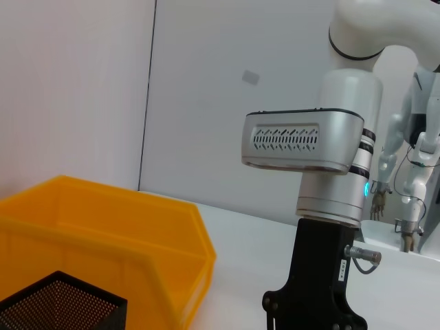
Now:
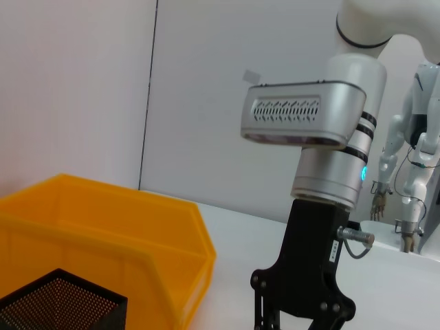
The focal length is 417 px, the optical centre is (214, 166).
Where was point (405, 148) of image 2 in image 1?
[405, 147]
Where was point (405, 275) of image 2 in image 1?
[406, 275]
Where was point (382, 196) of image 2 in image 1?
[382, 196]
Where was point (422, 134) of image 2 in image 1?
[421, 133]
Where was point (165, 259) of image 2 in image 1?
[165, 260]
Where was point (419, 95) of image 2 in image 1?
[418, 95]
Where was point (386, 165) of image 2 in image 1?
[385, 164]
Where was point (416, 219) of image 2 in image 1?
[416, 219]
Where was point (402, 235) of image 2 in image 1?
[402, 234]
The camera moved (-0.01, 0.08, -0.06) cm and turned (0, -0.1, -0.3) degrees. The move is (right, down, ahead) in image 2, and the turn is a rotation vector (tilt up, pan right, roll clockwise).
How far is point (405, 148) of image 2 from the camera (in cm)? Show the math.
In image 1: (405, 147)
Lens distortion: small
Corrected for the turn = (405, 147) rotated by (0, 0.1, 0.3) degrees = (406, 148)
Parallax in x = 406 − 405 = 1 px, too small to triangulate
Estimated depth ≈ 233.5 cm
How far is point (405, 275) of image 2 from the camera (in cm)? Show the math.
In image 1: (406, 275)
Lens distortion: small
Corrected for the turn = (406, 275) rotated by (0, 0.1, 0.3) degrees = (406, 276)
Parallax in x = 406 − 405 = 1 px, too small to triangulate
Estimated depth ≈ 66.2 cm
